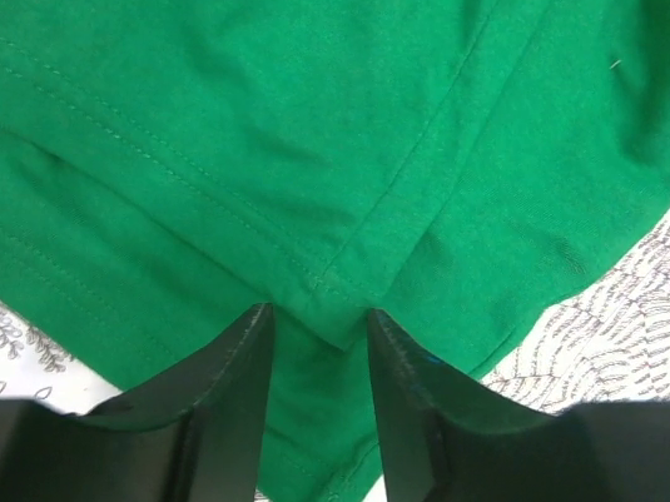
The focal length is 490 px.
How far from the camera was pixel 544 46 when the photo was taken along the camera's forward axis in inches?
5.73

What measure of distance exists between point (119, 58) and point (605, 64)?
0.143 meters

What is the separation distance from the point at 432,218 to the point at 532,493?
11.3 centimetres

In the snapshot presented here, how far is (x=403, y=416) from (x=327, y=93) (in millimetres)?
94

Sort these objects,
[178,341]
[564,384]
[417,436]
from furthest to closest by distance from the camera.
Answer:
[564,384]
[178,341]
[417,436]

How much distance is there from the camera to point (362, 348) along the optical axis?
16.2cm

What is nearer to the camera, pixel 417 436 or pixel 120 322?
pixel 417 436

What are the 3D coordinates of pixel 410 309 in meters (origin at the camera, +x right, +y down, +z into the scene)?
(0.024, 0.019, 0.159)

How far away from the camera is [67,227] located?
145mm

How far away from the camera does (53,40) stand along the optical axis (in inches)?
5.26

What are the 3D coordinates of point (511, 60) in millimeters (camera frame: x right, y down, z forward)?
(51, -55, 144)

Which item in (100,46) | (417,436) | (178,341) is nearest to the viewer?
(417,436)

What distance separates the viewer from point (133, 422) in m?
0.062

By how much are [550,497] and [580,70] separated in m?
0.144

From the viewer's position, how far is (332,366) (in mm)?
162

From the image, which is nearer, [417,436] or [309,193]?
[417,436]

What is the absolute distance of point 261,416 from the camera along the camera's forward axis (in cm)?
12.8

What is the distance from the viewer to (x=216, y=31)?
0.441 ft

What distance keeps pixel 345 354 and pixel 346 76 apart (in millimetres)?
86

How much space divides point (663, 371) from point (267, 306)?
0.147 m

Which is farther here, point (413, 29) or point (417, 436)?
point (413, 29)

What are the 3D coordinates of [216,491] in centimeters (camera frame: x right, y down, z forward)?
(-1.9, 3.8, 7.6)

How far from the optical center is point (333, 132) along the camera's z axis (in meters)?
0.144
